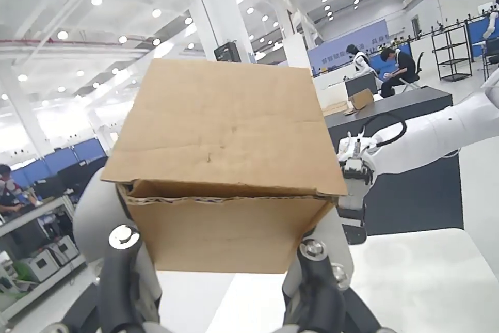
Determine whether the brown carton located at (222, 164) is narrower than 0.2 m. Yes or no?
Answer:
yes
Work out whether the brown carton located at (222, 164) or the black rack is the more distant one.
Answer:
the black rack
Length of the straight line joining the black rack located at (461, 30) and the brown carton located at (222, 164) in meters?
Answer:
7.4 m
